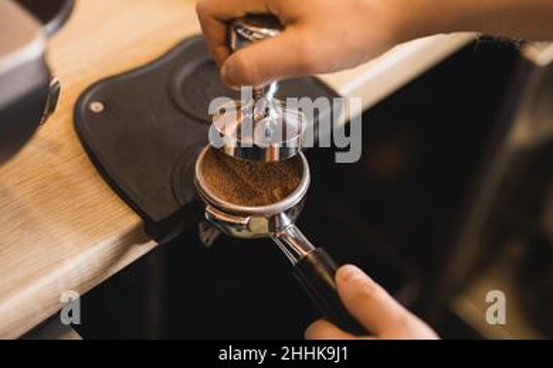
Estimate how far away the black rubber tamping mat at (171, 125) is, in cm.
61.7
